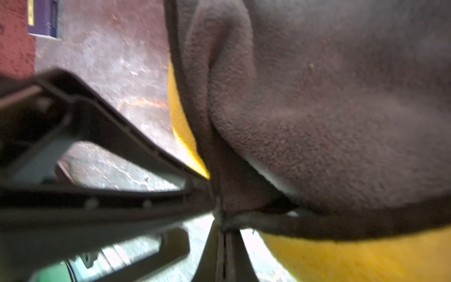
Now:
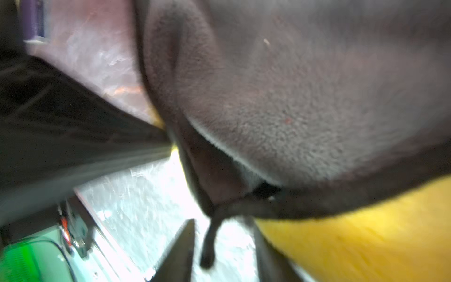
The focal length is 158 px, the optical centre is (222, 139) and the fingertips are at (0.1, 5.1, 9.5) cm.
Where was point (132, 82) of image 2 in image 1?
[156, 95]
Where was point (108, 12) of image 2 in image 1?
[134, 19]
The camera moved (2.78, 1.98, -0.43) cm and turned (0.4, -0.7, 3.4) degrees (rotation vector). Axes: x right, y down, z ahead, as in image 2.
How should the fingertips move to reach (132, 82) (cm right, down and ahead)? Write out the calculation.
Match in image 1: (156, 95)
Lens distortion: small
With the camera's turn undone = (156, 95) rotated by (-0.4, 0.7, -3.4) degrees = (156, 100)
Disparity in x = 156 - 132 = 24 px
Pixels from centre = 156 - 222 = -66 px
Depth = (focal length · move right - pixels from centre · move ahead) / disparity = (158 · 2.78 - (-66) · (-0.43)) / 24 = (439.24 - 28.38) / 24 = 410.86 / 24 = 17.1 cm
Right of the camera ≈ -9.8 cm
Down from the camera ≈ -5.7 cm
From the fingertips = (right, down, depth) - fingertips = (-9.8, -5.7, 17.1) - (0.1, 5.1, 9.5) = (-9.9, -10.8, 7.6) cm
If I closed now, would that point be between the fingertips? no
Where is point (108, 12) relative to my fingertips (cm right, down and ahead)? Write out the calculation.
Match in image 1: (134, 19)
Lens distortion: small
With the camera's turn undone = (134, 19) rotated by (-0.4, 0.7, -3.4) degrees = (130, 27)
Disparity in x = 130 - 108 = 22 px
Pixels from centre = 130 - 222 = -92 px
Depth = (focal length · move right - pixels from centre · move ahead) / disparity = (158 · 2.78 - (-92) · (-0.43)) / 22 = (439.24 - 39.56) / 22 = 399.68 / 22 = 18.2 cm
Right of the camera ≈ -13.2 cm
Down from the camera ≈ -13.7 cm
From the fingertips = (right, down, depth) - fingertips = (-13.2, -13.7, 18.2) - (0.1, 5.1, 9.5) = (-13.3, -18.8, 8.7) cm
If I closed now, would that point be between the fingertips? no
